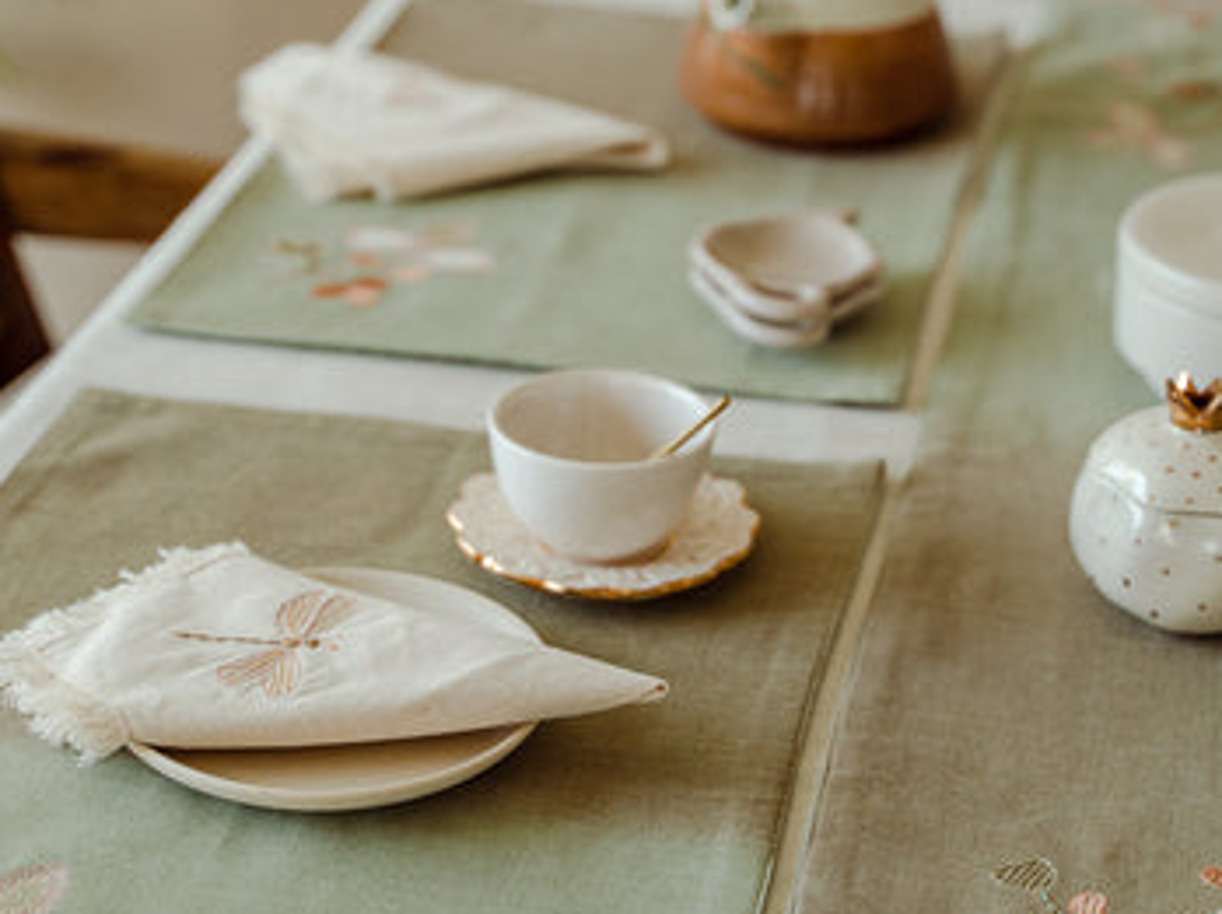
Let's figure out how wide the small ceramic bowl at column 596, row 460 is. ~0.09 metres
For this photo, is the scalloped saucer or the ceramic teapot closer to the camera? The scalloped saucer
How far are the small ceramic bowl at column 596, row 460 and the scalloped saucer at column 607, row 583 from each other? ~0.08 metres
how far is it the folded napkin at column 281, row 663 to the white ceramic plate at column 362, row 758 ~0.05 metres
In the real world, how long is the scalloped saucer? ~0.13 metres
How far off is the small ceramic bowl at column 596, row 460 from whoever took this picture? ~1.63 metres
